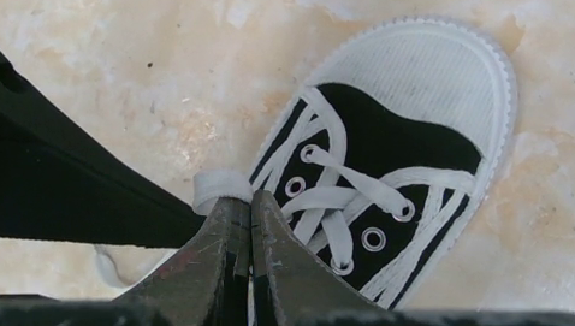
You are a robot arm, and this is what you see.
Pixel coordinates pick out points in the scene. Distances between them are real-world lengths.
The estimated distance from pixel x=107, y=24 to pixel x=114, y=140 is 7.2 centimetres.
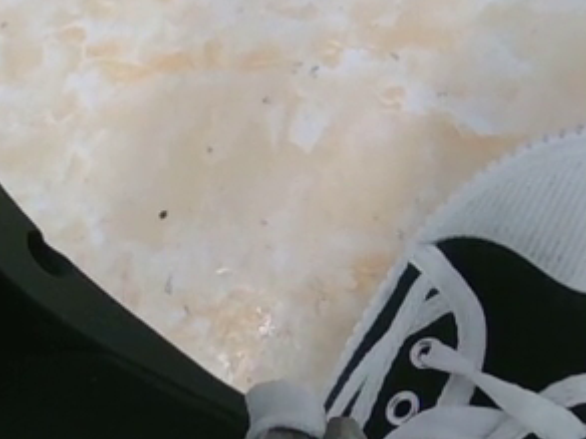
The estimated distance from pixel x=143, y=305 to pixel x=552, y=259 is 15.0 centimetres.
